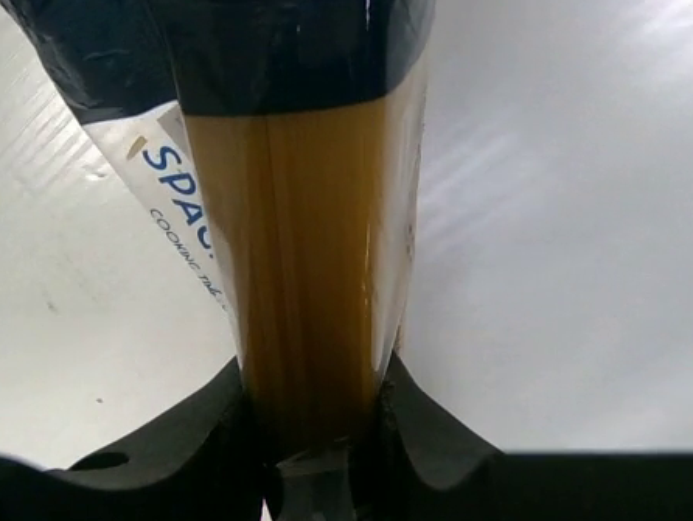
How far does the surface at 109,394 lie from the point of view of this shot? about 0.213 m
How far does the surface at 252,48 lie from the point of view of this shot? about 0.068 m
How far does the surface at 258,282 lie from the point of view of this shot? about 0.085 m
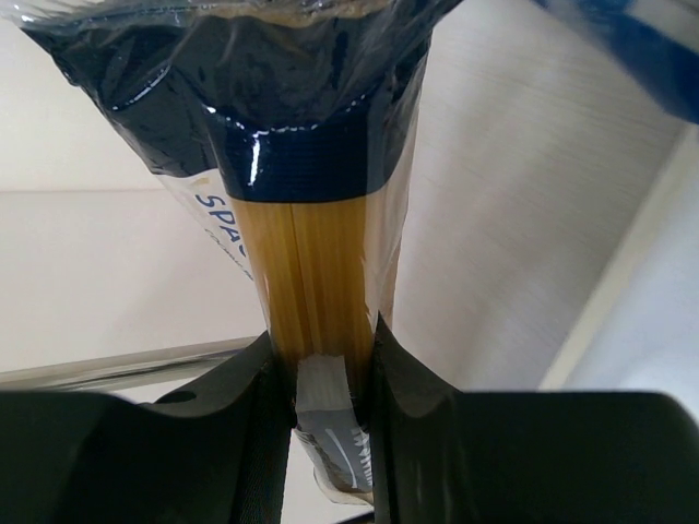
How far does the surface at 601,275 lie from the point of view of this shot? about 0.145 m
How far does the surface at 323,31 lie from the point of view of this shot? about 0.064 m
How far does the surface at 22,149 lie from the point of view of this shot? about 0.421 m
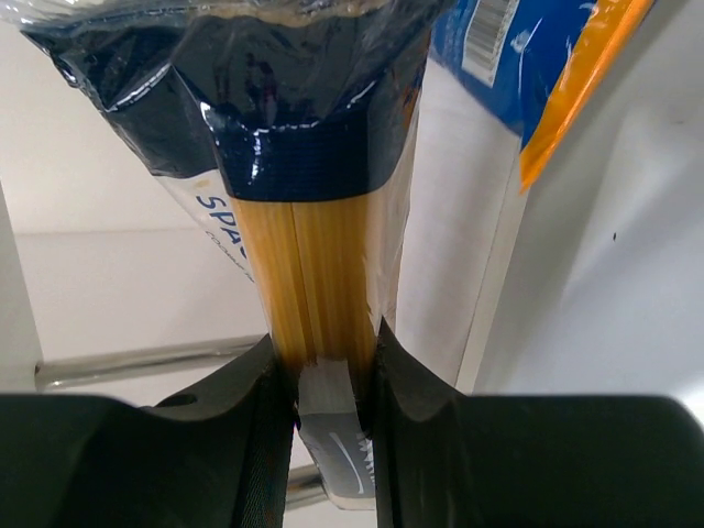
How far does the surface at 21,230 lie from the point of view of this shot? about 0.538 m
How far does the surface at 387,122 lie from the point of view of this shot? about 0.065 m
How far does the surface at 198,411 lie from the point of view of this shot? about 0.067 m
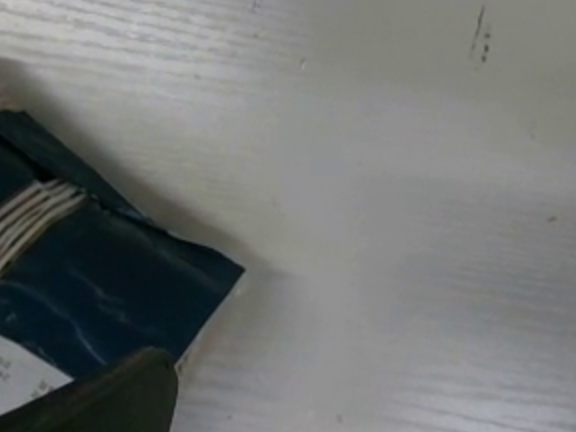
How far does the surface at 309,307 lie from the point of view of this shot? about 0.268 m
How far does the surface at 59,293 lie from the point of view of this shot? about 0.222 m
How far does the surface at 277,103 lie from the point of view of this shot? about 0.257 m
